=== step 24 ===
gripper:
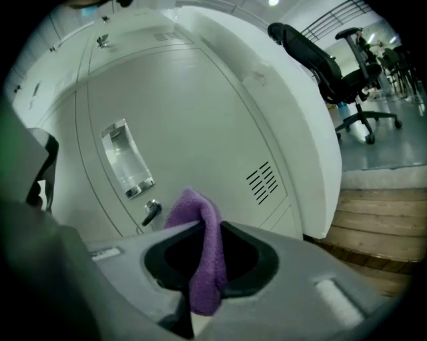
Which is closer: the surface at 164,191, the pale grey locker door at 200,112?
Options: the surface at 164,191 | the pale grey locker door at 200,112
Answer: the surface at 164,191
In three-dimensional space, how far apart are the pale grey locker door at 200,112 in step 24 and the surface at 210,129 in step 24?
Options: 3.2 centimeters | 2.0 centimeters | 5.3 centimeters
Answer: 3.2 centimeters
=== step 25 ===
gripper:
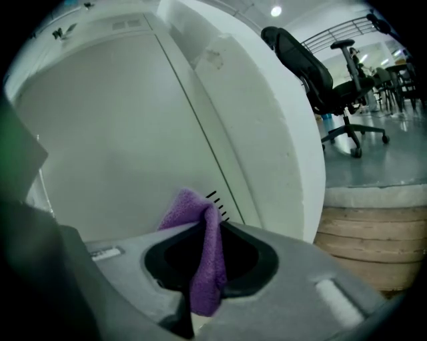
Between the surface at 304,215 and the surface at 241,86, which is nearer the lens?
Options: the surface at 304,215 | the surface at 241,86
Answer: the surface at 241,86
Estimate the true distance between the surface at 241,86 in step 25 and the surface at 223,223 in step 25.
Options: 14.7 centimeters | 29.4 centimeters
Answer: 14.7 centimeters
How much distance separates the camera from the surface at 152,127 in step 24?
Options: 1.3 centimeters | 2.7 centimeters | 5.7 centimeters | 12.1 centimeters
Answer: 12.1 centimeters
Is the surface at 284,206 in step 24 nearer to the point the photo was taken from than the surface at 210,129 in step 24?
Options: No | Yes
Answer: No
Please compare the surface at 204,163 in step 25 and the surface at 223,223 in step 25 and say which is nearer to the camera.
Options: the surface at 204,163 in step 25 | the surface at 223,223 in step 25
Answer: the surface at 223,223 in step 25
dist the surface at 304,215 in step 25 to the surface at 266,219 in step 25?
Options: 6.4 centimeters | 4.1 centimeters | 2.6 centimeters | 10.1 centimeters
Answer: 6.4 centimeters
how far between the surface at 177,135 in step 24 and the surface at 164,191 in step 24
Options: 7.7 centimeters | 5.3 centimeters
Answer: 7.7 centimeters
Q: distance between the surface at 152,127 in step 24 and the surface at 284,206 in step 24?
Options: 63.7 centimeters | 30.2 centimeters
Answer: 30.2 centimeters
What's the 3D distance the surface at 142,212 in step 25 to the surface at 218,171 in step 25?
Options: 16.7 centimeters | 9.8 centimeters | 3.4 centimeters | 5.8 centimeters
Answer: 9.8 centimeters
